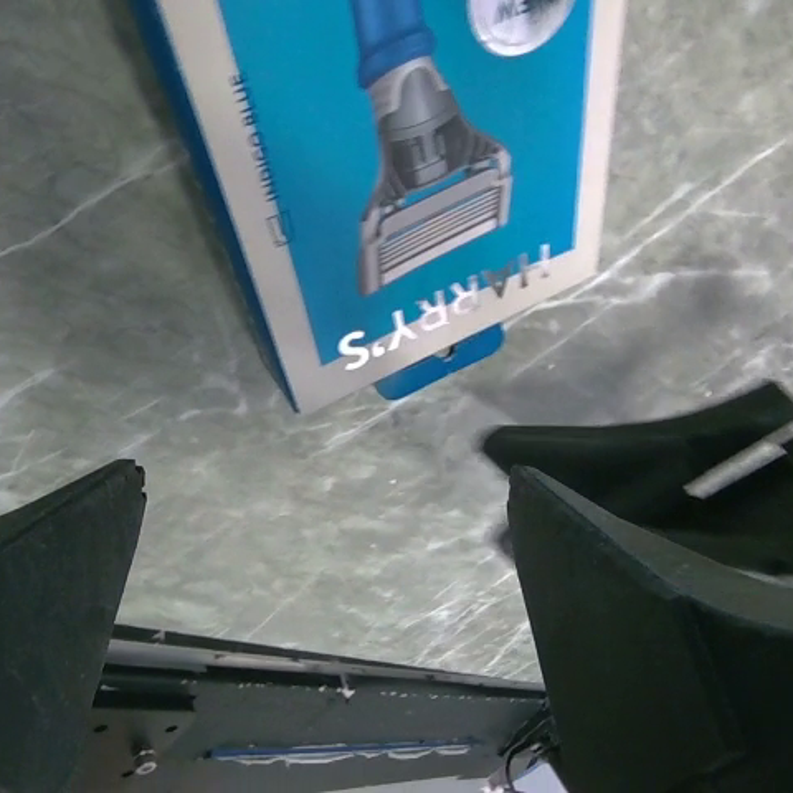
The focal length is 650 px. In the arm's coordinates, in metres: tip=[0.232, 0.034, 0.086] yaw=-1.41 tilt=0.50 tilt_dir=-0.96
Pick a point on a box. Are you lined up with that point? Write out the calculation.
Box: pixel (402, 156)
Where the gripper would land: (223, 313)
Offset right in the picture ≈ 0.040 m
Offset up in the picture ≈ 0.055 m
Picture right, in the arm's axes = (cos(yaw), sin(yaw)) = (cos(-1.41), sin(-1.41)) = (0.160, -0.987)
Picture up, in the arm's axes = (-sin(yaw), cos(yaw)) = (0.987, 0.160)
Move = offset right * picture right + offset up * picture up = 0.040 * (0.160, -0.987) + 0.055 * (0.987, 0.160) = (0.061, -0.031) m
New position = tip + move = (0.232, 0.034) + (0.061, -0.031) = (0.293, 0.003) m
Distance to move = sqrt(0.061^2 + (-0.031)^2) = 0.068 m
Lined up (within 0.02 m)? 0.068 >= 0.02, so no
